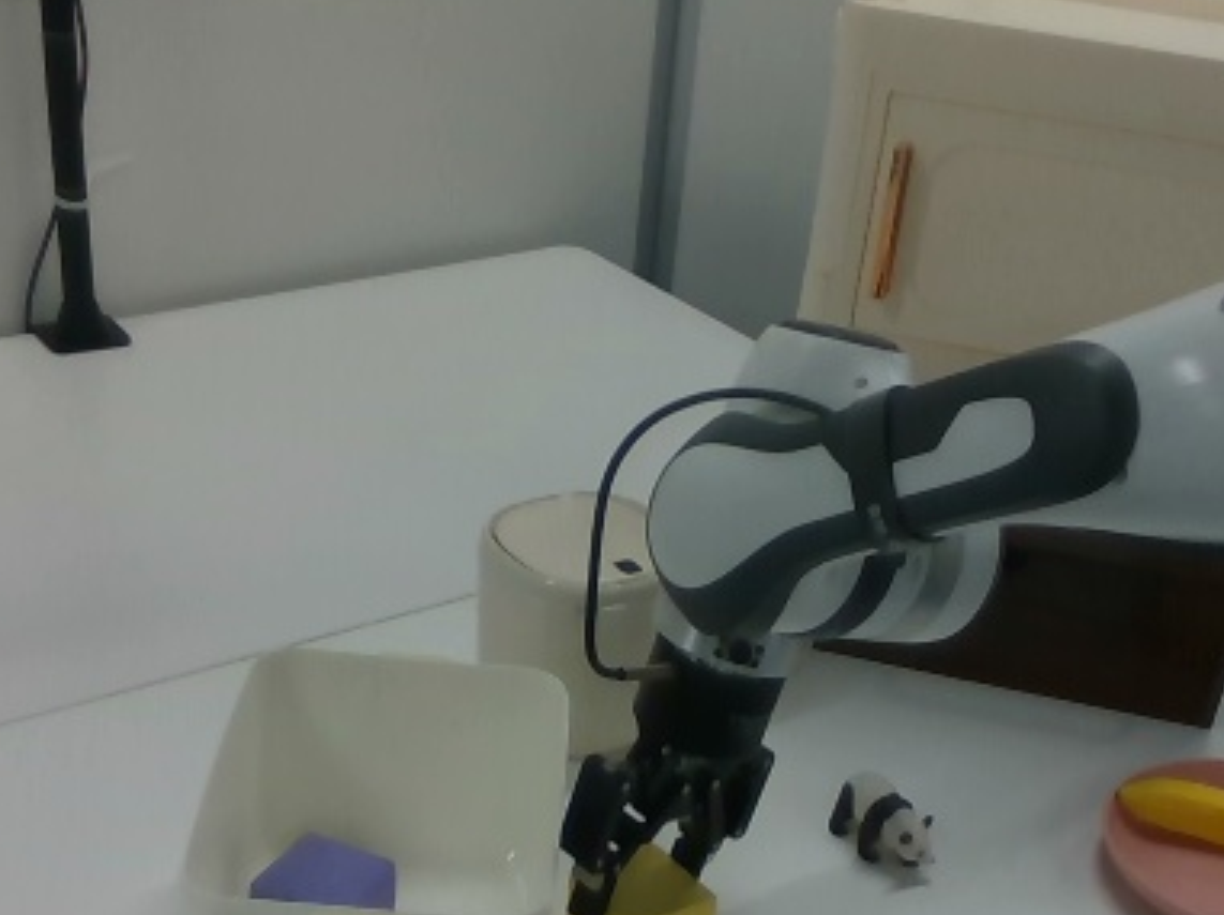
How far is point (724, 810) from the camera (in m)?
1.106
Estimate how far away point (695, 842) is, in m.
1.137
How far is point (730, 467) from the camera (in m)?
0.860
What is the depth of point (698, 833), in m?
1.135
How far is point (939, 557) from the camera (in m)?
0.907
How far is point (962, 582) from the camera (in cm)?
92.1
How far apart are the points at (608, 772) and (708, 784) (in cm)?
7.5
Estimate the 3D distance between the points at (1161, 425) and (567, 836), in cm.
43.1
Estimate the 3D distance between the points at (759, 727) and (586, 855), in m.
0.115
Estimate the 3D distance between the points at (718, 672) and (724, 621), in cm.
16.7
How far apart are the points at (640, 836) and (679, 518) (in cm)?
24.0
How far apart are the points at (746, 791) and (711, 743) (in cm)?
9.8
